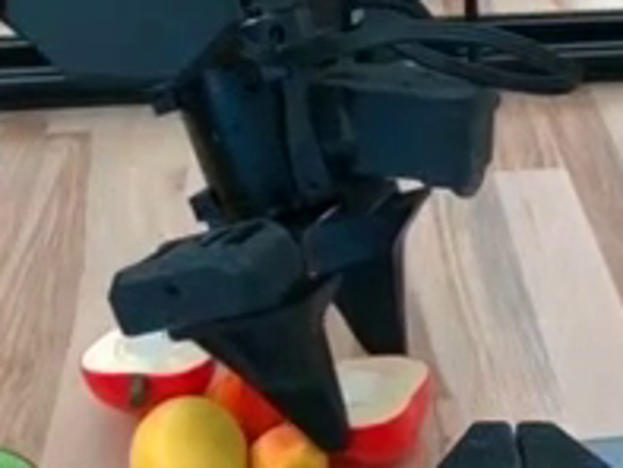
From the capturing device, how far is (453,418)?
43.1 cm

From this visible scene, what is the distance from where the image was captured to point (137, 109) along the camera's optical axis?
0.68m

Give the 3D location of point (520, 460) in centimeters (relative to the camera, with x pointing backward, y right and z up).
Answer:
(-9.0, 1.9, -2.0)

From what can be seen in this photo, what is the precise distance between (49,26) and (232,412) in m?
0.18

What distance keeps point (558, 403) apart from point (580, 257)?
0.11m

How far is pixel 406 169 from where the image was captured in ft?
1.18

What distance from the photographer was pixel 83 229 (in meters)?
0.57

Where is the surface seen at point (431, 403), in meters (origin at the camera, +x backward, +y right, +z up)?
(-0.441, 0.053, -0.074)

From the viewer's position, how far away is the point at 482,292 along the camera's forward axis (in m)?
0.50

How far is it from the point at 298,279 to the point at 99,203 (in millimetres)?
280

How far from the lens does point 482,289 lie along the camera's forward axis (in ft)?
1.66

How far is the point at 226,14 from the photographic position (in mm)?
282

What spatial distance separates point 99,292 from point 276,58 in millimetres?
216

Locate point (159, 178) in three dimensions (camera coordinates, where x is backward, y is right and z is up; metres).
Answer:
(-0.607, -0.085, 0.031)

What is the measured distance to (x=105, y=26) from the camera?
11.25 inches

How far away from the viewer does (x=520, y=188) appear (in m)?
0.58

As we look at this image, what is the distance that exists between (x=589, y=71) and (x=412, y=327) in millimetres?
286
